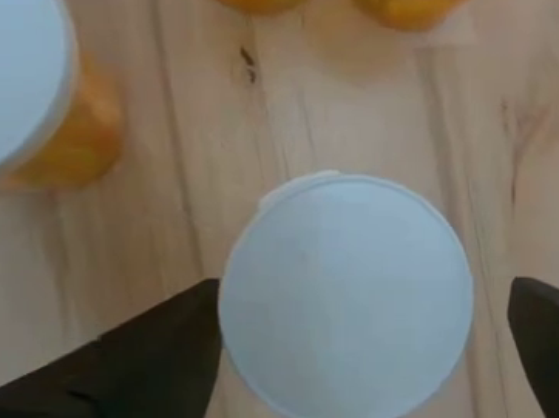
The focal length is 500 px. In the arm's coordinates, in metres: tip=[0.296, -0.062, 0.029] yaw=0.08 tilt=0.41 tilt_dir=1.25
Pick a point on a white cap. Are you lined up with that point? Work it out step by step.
White cap: at (348, 287)
Going straight down, the gripper lands at: (369, 295)
Offset right in the image ≈ -0.010 m
Offset up in the image ≈ 0.005 m
Image right, in the arm's axes = (cos(yaw), sin(yaw)) = (cos(0.08), sin(0.08)) = (0.997, 0.080)
Image up, in the arm's axes = (-sin(yaw), cos(yaw)) = (-0.080, 0.997)
Move = offset right × image right + offset up × image up = -0.010 × (0.997, 0.080) + 0.005 × (-0.080, 0.997) = (-0.010, 0.004) m
Target = tip + move = (0.296, -0.062) + (-0.010, 0.004) = (0.286, -0.058) m
Length of the move = √((-0.010)² + 0.004²) = 0.011 m
Lined up (within 0.02 m)? 0.011 < 0.02, so yes
